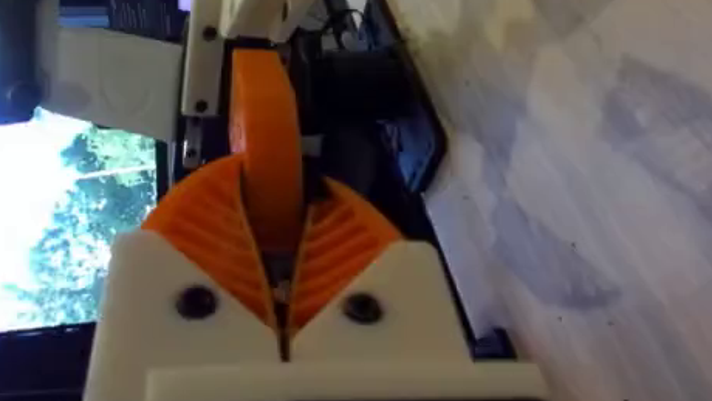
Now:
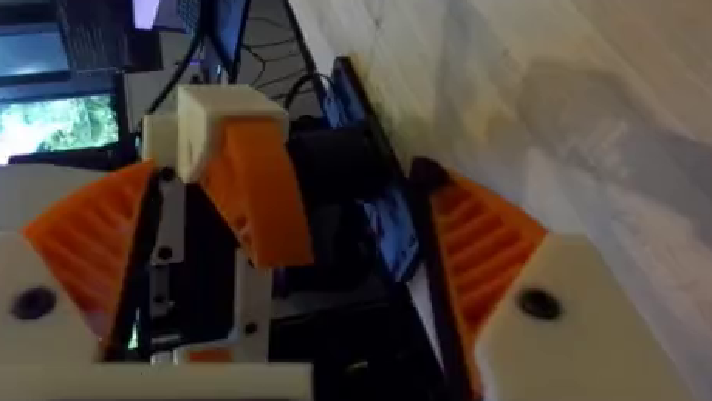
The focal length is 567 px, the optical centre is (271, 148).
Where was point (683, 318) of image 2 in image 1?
[662, 147]
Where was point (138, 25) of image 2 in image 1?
[181, 6]
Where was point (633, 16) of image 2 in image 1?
out of view
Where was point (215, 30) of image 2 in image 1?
hidden
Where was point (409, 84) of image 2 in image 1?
[436, 3]
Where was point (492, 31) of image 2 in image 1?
out of view
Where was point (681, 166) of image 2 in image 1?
[667, 5]
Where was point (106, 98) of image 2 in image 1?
hidden
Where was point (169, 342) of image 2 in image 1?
hidden
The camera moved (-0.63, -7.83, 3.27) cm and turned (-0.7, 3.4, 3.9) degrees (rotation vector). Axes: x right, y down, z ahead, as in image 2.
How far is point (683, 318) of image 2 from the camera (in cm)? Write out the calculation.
Match in image 1: (662, 147)
Lens distortion: small
Without the rotation = (662, 147) rotated by (0.7, -3.4, -3.9) degrees = (613, 116)
Disparity in y = 116 - 318 = -202 px
Pixels from centre = 116 - 148 = -32 px
Depth = (focal length * move down - pixels from centre * move ahead) / disparity = (567 * (-7.83) - (-32) * 3.27) / (-202) = (-4439.61 - (-104.64)) / (-202) = -4334.97 / (-202) = 21.5 cm
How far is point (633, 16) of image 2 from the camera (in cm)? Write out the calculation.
Match in image 1: out of view, so can't triangulate
Estimated depth ~ 21.9 cm
